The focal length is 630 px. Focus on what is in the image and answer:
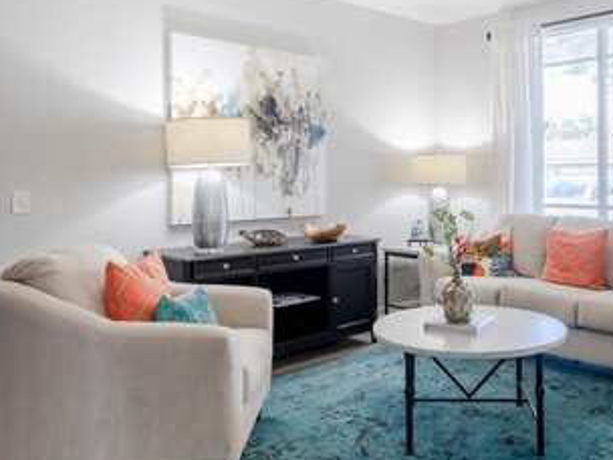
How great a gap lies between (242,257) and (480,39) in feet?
9.82

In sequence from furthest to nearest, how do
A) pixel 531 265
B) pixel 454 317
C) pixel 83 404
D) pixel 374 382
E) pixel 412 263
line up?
pixel 412 263 > pixel 531 265 > pixel 374 382 > pixel 454 317 > pixel 83 404

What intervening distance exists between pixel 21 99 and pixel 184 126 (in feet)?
2.73

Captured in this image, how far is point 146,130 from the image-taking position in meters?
4.06

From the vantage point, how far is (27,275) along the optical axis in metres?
2.66

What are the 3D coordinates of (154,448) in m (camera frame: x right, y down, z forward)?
(-0.52, 0.77, 2.43)

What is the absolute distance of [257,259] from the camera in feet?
13.0

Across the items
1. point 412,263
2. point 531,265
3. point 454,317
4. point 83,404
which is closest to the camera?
point 83,404

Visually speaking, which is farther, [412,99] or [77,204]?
[412,99]

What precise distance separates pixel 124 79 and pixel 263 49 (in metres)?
1.02

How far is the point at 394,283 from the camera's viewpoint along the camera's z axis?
212 inches

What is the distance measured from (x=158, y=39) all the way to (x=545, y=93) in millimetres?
2962

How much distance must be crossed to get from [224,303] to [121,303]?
0.60 meters

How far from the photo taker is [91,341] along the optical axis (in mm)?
2400

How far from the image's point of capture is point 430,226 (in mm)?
5433

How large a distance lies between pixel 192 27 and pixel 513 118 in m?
2.59

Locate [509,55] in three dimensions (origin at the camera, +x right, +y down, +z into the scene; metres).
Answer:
(1.70, -1.47, 4.98)

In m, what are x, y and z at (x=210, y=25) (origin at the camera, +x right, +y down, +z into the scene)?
(-0.62, -1.39, 4.31)

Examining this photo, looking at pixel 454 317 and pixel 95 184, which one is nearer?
pixel 454 317

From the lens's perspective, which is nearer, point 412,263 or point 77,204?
point 77,204

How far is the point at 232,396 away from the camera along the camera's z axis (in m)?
2.40

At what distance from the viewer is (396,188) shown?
544cm

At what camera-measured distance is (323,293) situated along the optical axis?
4.38 meters
